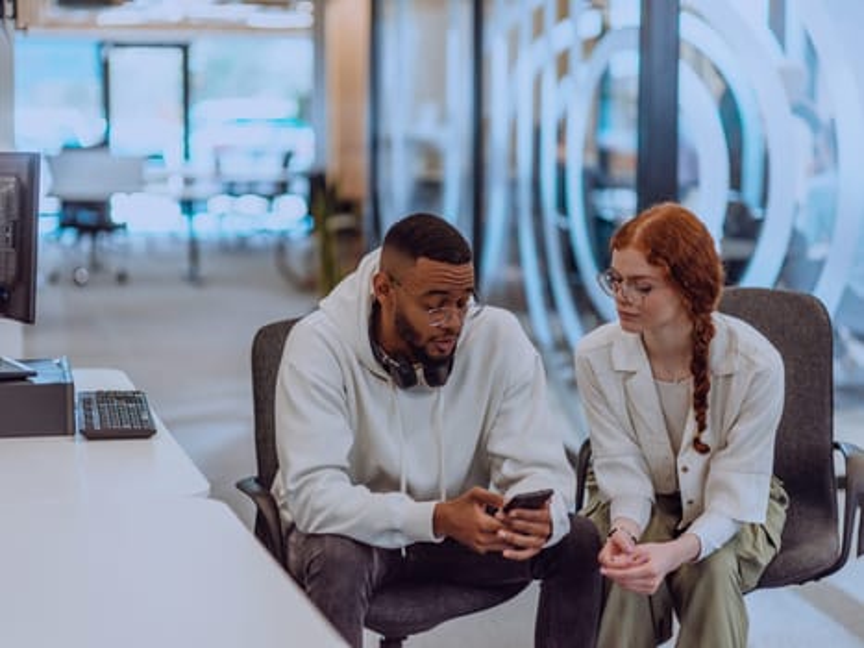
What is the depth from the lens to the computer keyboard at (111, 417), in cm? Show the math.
Edges: (76, 417), (153, 416)
Actual span parallel to the image plane ≈ 15.1 cm
Span in the image = sqrt((153 - 76)^2 + (417 - 416)^2) = 77 px
Focal length ≈ 1440 px
Distance from the camera = focal length * actual span / span in the image = 1440 * 15.1 / 77 = 282.4 cm
